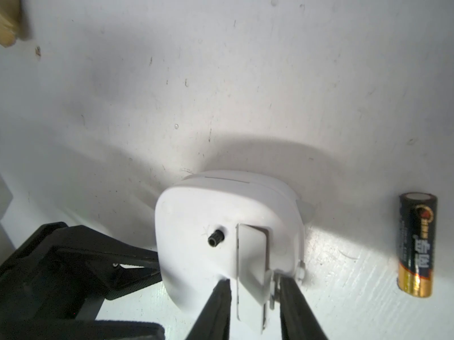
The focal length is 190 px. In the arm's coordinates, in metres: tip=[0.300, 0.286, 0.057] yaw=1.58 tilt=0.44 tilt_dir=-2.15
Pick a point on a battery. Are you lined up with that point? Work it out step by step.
Battery: at (417, 203)
Where the gripper would land: (248, 276)
Offset right in the image ≈ 0.075 m
Offset up in the image ≈ 0.039 m
Image right, in the arm's axes = (cos(yaw), sin(yaw)) = (cos(1.58), sin(1.58)) = (-0.009, 1.000)
Image up, in the arm's axes = (-sin(yaw), cos(yaw)) = (-1.000, -0.009)
Move = offset right × image right + offset up × image up = 0.075 × (-0.009, 1.000) + 0.039 × (-1.000, -0.009) = (-0.040, 0.075) m
Target = tip + move = (0.300, 0.286) + (-0.040, 0.075) = (0.260, 0.361) m
Distance to move = √((-0.040)² + 0.075²) = 0.085 m
Lined up (within 0.02 m)? 0.085 ≥ 0.02, so no
